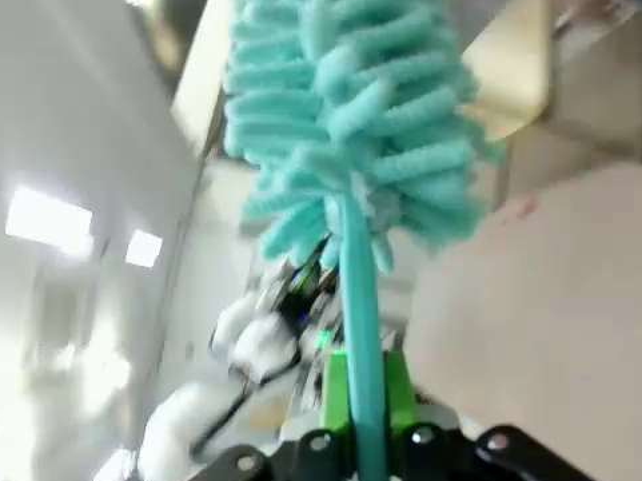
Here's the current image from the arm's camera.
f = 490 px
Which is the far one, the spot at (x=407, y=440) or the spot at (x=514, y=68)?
spot at (x=514, y=68)
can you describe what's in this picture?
a tilted, blurry indoor view from a gripper with green pads holding a teal fluffy duster, with bright ceiling lights on the left and some white and black robotic-looking equipment in the background.
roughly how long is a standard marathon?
about 42.2 km, or 26.2 miles
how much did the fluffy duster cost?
can't tell from the photo
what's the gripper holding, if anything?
it's holding the teal handle of a fluffy duster.
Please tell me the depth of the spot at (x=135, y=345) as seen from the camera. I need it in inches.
179.5
